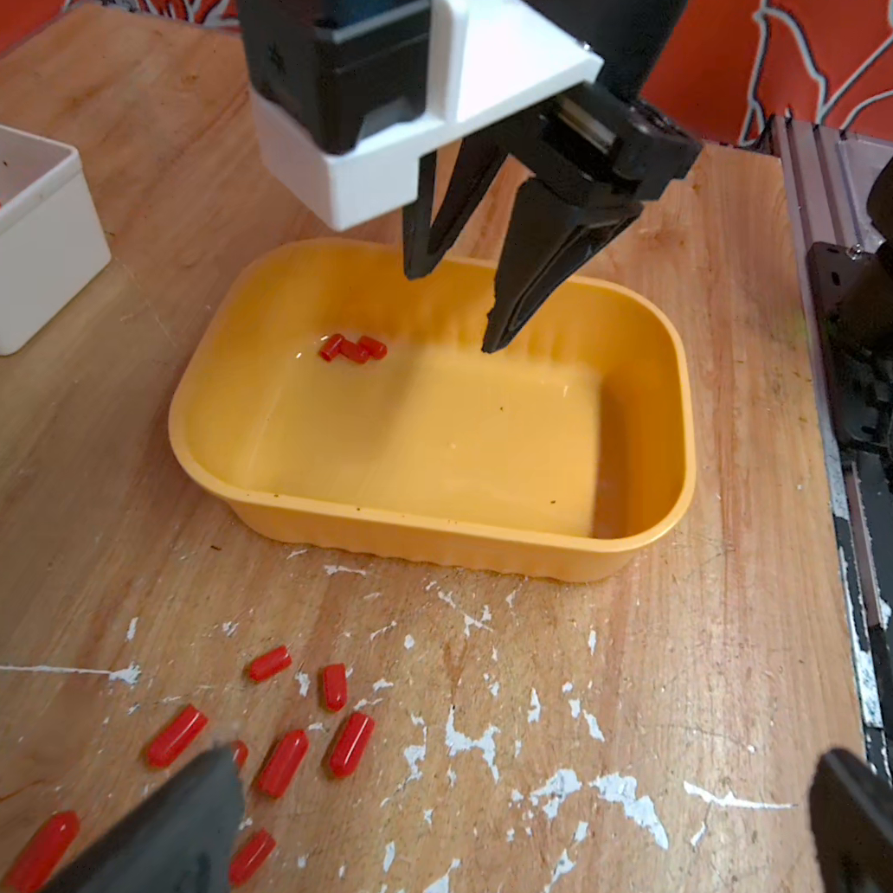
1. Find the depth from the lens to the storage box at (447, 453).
~34.2 centimetres
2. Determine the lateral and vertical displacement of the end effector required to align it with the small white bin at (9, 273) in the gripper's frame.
28.1 centimetres to the left, 2.2 centimetres up
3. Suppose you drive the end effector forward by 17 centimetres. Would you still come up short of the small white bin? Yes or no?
Yes
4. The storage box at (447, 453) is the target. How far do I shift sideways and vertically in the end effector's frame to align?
4.1 centimetres to the left, 7.1 centimetres down
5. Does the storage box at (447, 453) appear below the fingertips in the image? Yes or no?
No
